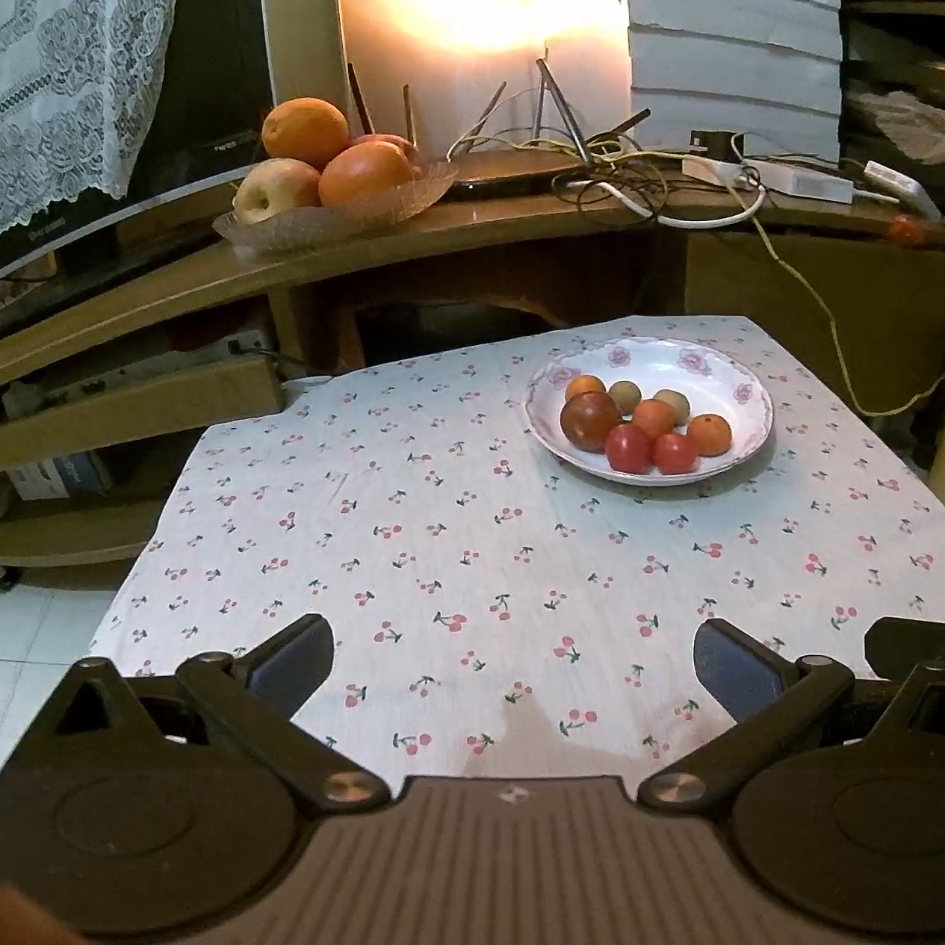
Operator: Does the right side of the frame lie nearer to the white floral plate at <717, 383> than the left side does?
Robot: yes
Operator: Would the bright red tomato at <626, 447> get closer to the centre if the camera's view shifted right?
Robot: yes
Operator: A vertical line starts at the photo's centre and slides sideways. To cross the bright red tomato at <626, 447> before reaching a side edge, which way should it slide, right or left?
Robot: right
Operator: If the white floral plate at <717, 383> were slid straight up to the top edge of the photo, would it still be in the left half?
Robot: no
